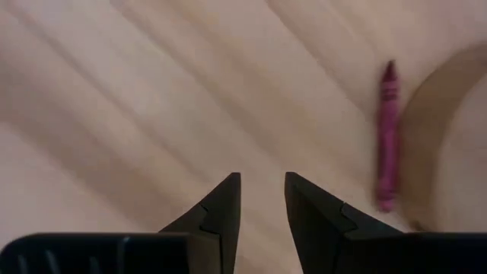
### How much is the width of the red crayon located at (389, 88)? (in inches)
0.4

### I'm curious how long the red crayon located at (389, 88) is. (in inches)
3.7

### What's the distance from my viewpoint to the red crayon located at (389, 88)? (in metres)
0.147

